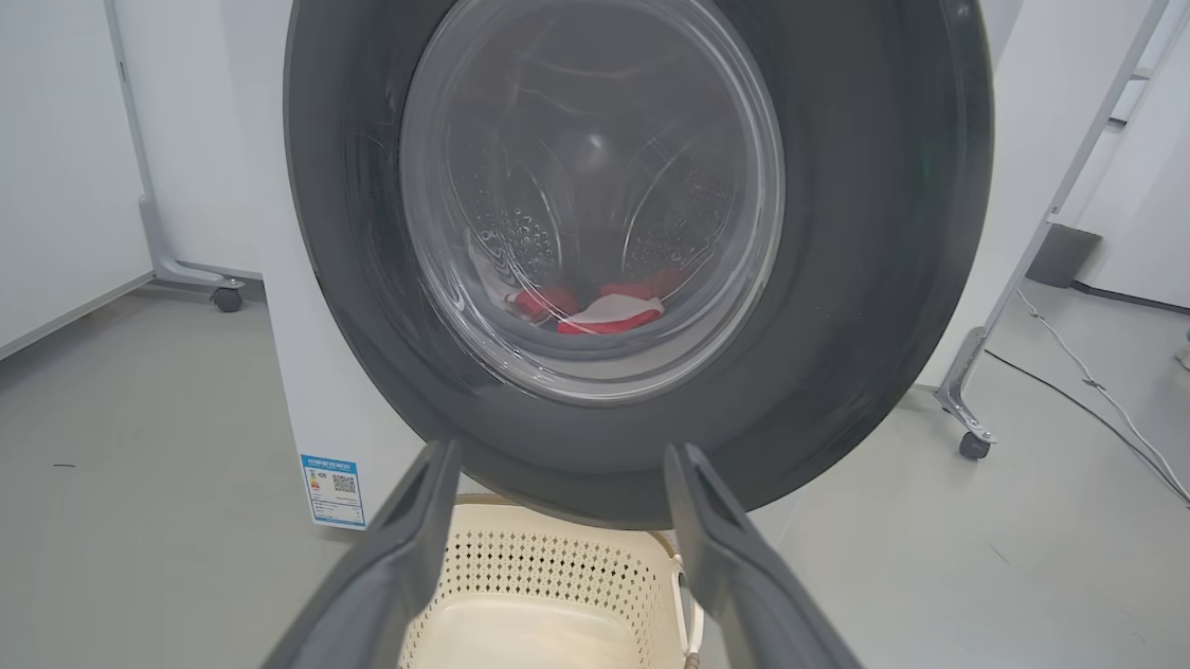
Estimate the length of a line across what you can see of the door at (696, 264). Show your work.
Real size: about 45.4 cm
Edges: (313, 264), (971, 264)
Apparent size = 971 - 313 = 658 px
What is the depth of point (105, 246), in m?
0.979
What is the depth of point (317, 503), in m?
0.627
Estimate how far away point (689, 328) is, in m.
0.474
